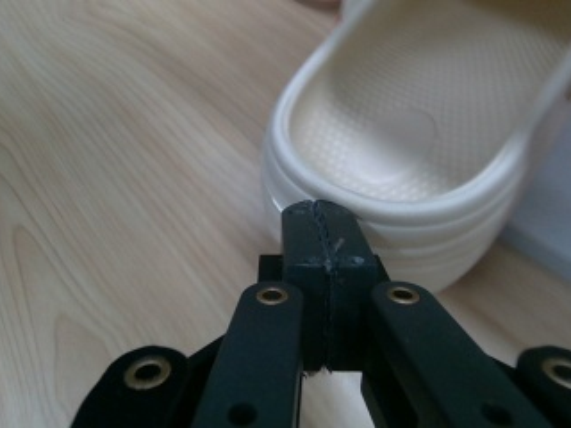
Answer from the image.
Figure out whether the spot at pixel (559, 270) or the spot at pixel (34, 34) is nearer the camera. Use a full sentence.

Looking at the spot at pixel (34, 34) and the spot at pixel (559, 270), what sits nearer the lens is the spot at pixel (559, 270).

Compute the depth of the spot at pixel (61, 18) in camera coordinates. Use a full sentence.

The spot at pixel (61, 18) sits 0.295m from the camera.

How far off is the spot at pixel (259, 239) from whoever took this picture? Use a full sentence.

The camera sees the spot at pixel (259, 239) at a depth of 0.170m.

If I'm looking through this camera, how far away is the spot at pixel (432, 97)? Use a full sentence.

The z-distance from the camera to the spot at pixel (432, 97) is 0.167m.

What's the camera's distance to the spot at pixel (336, 141)? Use a full sentence.

In camera coordinates, the spot at pixel (336, 141) has a depth of 0.163m.

I need the actual distance from the spot at pixel (211, 159) to the spot at pixel (34, 34), not the on-screen one. Use a full sentence.

As the crow flies, the spot at pixel (211, 159) to the spot at pixel (34, 34) is 0.202m.

